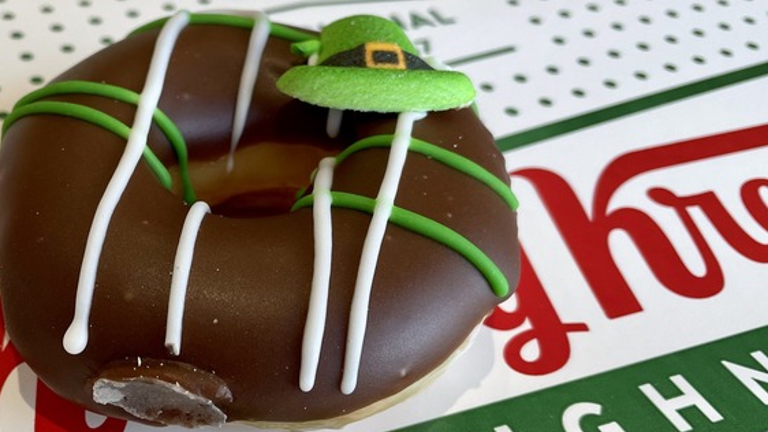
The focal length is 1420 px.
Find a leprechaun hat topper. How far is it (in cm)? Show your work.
Pixel: (372, 71)
Endpoints: (286, 71), (473, 88)
Size in pixels = sqrt((473 - 286)^2 + (88 - 71)^2) = 188 px
Physical size: about 3.3 cm
Distance = focal length * physical size / size in pixels = 1420 * 3.3 / 188 = 24.9 cm
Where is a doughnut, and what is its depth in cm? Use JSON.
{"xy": [248, 224], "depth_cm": 23.8}
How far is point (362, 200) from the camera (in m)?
0.236
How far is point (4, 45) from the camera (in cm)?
33.6
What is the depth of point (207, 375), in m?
0.227
